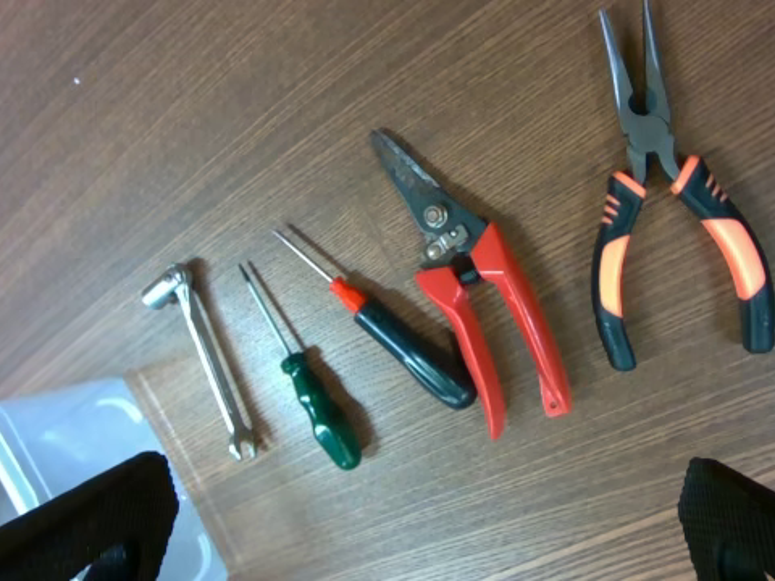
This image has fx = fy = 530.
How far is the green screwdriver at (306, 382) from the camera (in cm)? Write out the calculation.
Actual span ≈ 13.5 cm
Edge pixels: (245, 268), (352, 467)
Apparent span = √((352 − 245)² + (467 − 268)²) = 226 px
Depth = focal length × actual span ÷ apparent span = 530 × 13.5 ÷ 226 = 31.7 cm
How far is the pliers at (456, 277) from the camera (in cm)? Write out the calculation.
Actual span ≈ 4.9 cm
Edge pixels: (424, 293), (510, 253)
Apparent span = √((510 − 424)² + (293 − 253)²) = 95 px
Depth = focal length × actual span ÷ apparent span = 530 × 4.9 ÷ 95 = 27.3 cm
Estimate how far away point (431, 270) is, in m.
0.270
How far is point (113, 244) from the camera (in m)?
0.353
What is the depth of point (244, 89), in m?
0.307
